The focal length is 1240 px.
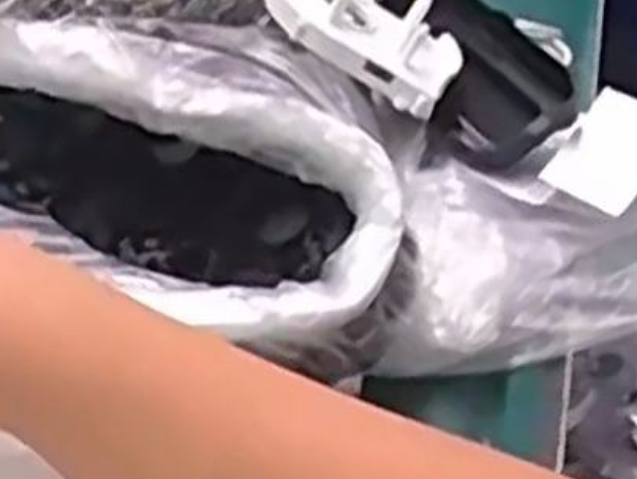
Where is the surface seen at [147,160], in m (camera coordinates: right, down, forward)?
(-0.065, -0.030, 0.474)

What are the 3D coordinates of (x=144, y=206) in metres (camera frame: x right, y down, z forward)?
(-0.065, -0.012, 0.466)

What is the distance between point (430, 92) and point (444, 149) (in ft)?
0.08

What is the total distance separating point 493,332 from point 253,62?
5.34 inches

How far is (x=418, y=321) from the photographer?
0.42 metres

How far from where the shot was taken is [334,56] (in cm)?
48.6

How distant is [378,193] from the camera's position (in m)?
0.42

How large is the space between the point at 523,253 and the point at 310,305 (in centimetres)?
10.9

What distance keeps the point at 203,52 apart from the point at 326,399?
0.19 m

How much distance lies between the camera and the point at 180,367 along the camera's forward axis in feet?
0.94

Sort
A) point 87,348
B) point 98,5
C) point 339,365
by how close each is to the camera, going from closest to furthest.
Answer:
1. point 87,348
2. point 339,365
3. point 98,5

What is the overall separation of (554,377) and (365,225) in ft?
0.32

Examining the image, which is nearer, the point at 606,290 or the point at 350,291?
the point at 350,291

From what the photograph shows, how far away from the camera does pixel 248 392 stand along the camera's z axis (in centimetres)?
29.7

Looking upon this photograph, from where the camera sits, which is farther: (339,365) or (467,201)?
(467,201)

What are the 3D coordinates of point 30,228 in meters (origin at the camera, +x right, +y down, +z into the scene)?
(-0.095, -0.003, 0.409)

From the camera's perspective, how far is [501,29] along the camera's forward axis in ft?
1.73

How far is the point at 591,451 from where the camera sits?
693 mm

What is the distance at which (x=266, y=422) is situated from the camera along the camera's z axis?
0.29 meters

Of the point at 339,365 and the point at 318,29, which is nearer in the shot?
the point at 339,365

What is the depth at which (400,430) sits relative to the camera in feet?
1.03

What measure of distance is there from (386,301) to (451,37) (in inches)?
6.28

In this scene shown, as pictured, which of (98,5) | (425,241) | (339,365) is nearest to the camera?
(339,365)
